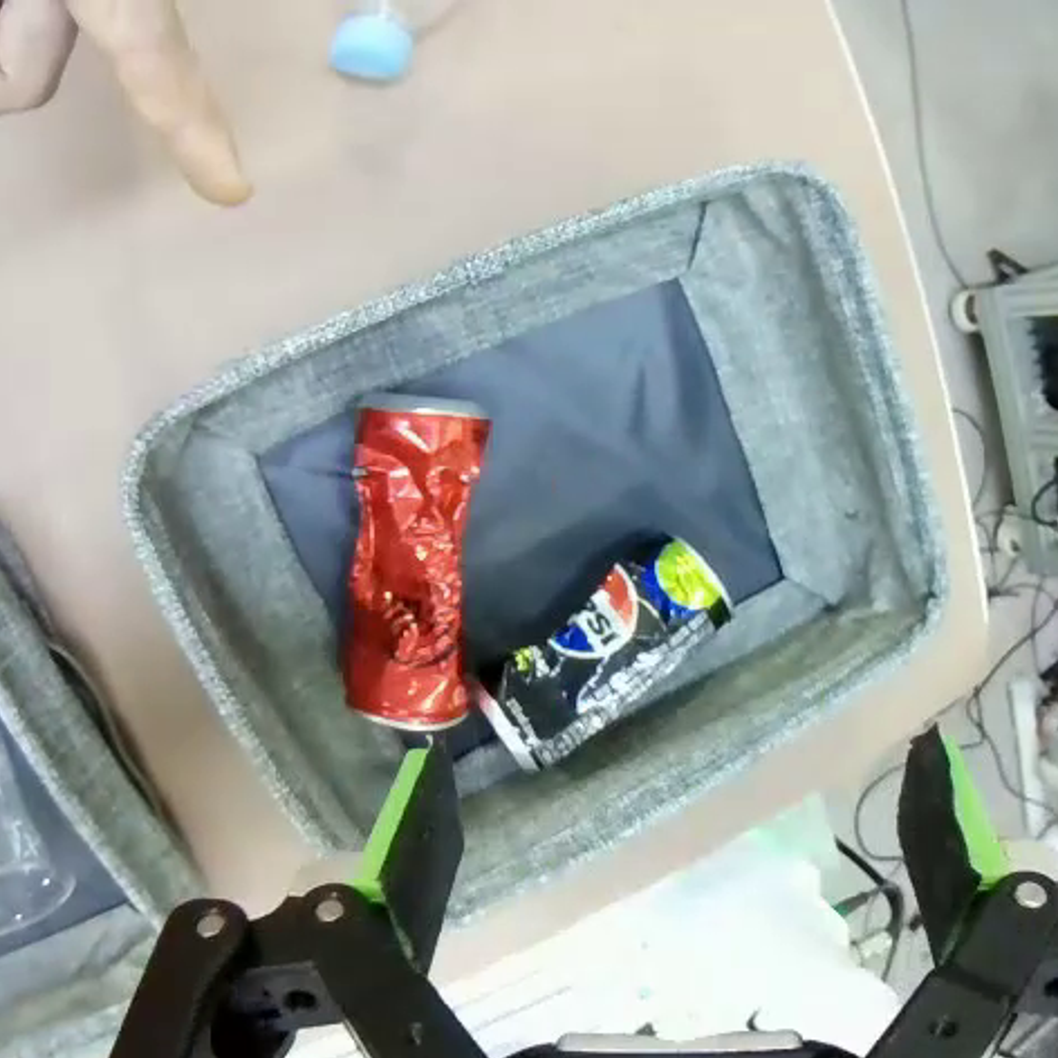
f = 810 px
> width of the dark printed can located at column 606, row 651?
about 4.7 cm
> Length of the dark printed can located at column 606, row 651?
about 11.4 cm
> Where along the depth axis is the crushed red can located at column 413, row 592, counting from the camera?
about 29.3 cm
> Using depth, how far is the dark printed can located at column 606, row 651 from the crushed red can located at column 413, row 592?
about 8.5 cm
